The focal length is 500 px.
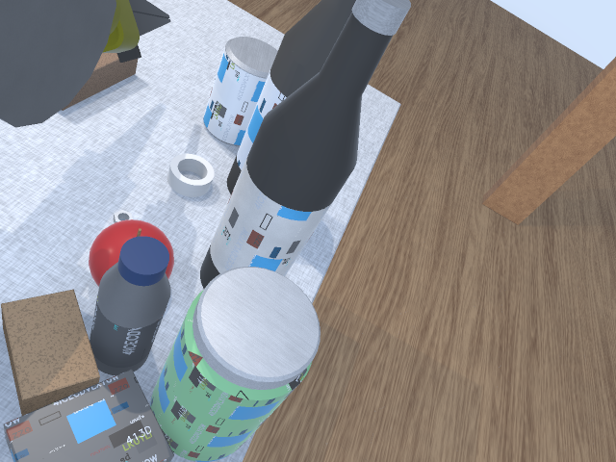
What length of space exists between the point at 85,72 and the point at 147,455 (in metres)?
0.257

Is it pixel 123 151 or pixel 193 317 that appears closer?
pixel 193 317

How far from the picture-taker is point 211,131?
23.88 inches

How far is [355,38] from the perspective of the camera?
29.4 cm

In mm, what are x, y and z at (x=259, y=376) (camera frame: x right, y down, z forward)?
(-27, 80, 274)

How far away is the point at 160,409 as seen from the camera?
0.351m

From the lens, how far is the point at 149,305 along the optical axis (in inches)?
12.91

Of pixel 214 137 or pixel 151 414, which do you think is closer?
pixel 151 414

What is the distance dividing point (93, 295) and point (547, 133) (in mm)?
1864

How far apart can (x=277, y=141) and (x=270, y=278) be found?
3.70 inches

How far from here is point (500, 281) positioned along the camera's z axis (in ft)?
6.051

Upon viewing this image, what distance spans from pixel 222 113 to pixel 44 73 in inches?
12.36

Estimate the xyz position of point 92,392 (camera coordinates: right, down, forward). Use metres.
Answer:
(-0.151, 0.113, 0.350)

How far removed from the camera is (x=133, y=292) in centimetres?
31.8

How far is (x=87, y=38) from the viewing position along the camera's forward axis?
11.72 inches

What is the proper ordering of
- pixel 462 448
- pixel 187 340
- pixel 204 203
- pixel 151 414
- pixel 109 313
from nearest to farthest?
pixel 187 340 → pixel 109 313 → pixel 151 414 → pixel 204 203 → pixel 462 448

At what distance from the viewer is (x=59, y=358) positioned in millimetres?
344
